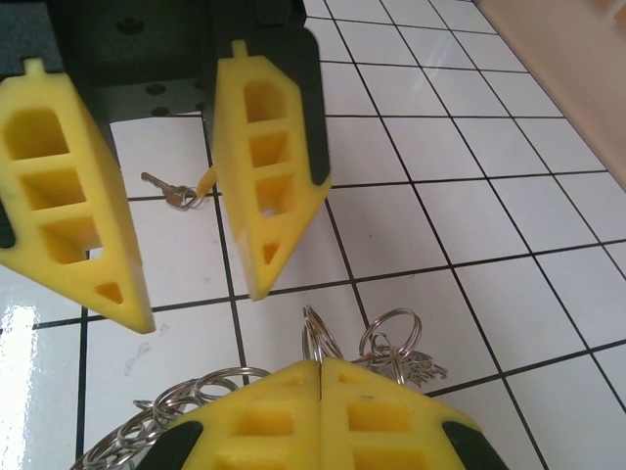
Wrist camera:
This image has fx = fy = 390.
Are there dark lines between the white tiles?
Yes, there are.
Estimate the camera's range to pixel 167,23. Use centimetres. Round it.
10 centimeters.
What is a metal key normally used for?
Opening and closing locks
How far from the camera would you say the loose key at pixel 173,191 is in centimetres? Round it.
33 centimeters.
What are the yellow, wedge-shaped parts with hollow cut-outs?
They are the fingers of grippers.
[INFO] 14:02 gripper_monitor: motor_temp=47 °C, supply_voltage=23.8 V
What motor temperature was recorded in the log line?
47 °C
